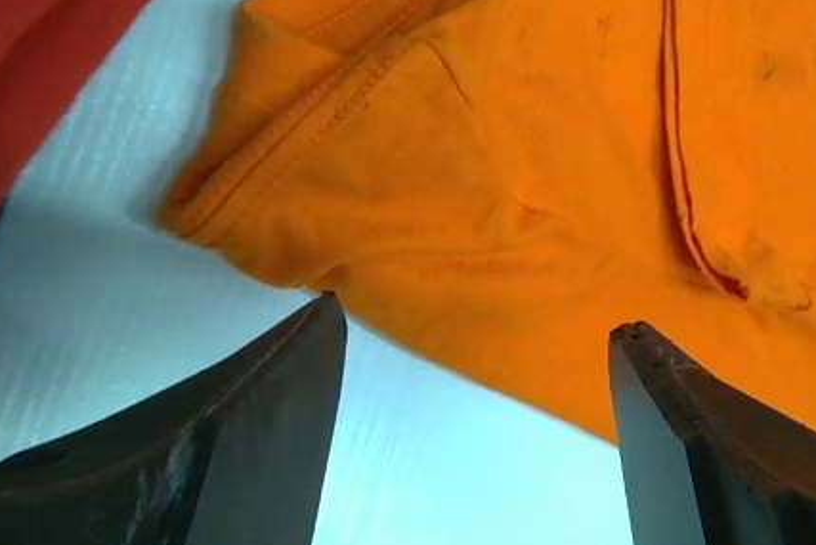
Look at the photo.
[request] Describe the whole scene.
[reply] An orange fabric garment with visible seams and some creases lies on a pale, bluish-white surface. Part of a red cloth shows in the upper left corner. Two dark gripper fingers reach in from the bottom, with their tips near or over the orange fabric.
[request] Lateral offset, tool tip to the orange t-shirt seen at (656,123)?
[reply] 5.6 cm to the right.
[request] How much farther forward along the approach axis is the orange t-shirt seen at (656,123) than the fingertips?
[reply] Approximately 11.0 cm.
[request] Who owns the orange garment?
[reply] Can't tell from the photo.
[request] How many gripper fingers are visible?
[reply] Two.
